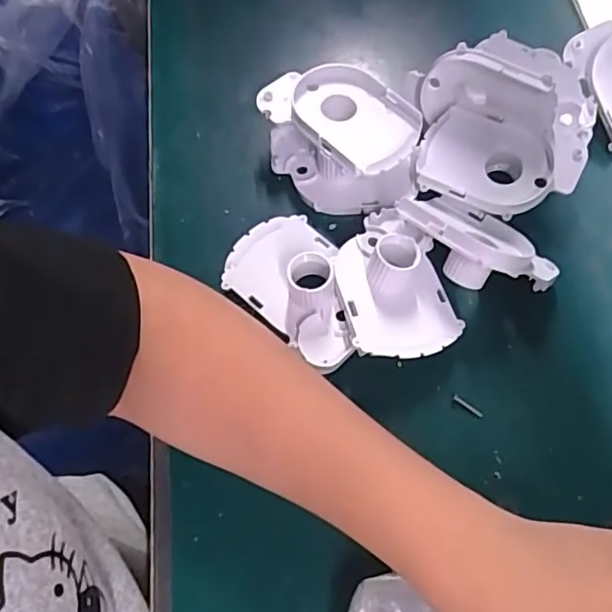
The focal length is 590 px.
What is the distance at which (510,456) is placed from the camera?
1.051ft

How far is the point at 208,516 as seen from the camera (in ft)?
1.044

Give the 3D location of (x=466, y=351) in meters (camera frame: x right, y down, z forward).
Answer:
(0.096, 0.027, 0.343)

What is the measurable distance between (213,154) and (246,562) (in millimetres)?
267

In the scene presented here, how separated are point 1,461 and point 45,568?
0.142 ft

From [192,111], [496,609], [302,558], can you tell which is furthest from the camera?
[192,111]

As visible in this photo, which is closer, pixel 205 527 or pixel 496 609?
pixel 496 609

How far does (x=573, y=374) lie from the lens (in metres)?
0.342

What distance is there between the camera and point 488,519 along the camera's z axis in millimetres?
238

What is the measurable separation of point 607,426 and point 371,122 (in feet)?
0.780

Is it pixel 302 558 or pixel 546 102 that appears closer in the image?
pixel 302 558

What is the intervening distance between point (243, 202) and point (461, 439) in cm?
21.2

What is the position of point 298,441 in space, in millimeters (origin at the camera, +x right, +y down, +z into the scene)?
(-3, 63, 274)

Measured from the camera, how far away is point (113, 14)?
0.667 metres

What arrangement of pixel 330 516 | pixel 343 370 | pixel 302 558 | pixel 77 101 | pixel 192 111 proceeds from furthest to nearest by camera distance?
1. pixel 77 101
2. pixel 192 111
3. pixel 343 370
4. pixel 302 558
5. pixel 330 516

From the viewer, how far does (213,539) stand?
0.312 metres

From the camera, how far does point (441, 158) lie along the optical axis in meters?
0.381

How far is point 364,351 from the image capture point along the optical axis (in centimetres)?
32.4

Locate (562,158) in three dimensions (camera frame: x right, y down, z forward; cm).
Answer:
(16.3, -9.3, 36.1)

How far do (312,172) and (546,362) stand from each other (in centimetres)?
19.5

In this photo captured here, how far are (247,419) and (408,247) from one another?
13.9 cm

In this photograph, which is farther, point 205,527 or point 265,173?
point 265,173

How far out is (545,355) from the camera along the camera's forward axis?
34.7cm
